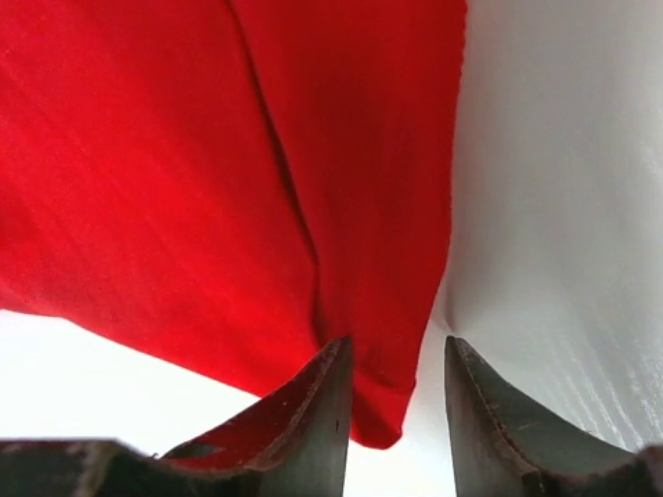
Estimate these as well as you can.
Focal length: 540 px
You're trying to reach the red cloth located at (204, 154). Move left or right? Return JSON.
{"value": "left"}
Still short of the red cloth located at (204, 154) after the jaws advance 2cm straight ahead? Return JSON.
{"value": true}
